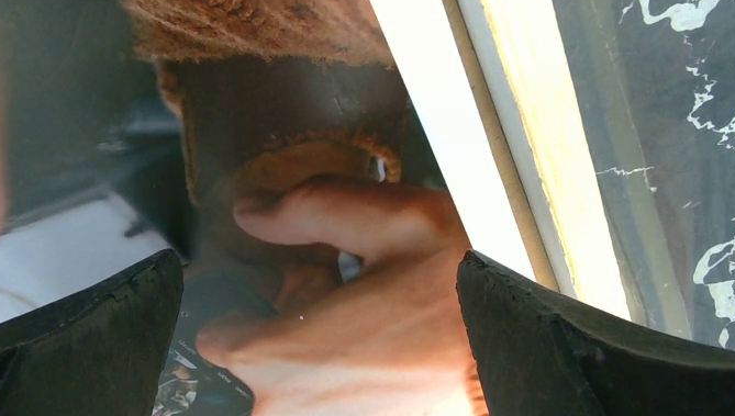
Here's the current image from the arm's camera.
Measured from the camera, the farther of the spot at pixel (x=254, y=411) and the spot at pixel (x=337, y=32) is the spot at pixel (x=254, y=411).
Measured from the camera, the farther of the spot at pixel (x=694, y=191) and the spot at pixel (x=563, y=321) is the spot at pixel (x=694, y=191).
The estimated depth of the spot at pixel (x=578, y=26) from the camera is 13.2 centimeters.
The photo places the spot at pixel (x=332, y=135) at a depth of 12.8 centimeters.
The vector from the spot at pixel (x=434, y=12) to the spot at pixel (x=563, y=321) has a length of 7.4 centimeters.
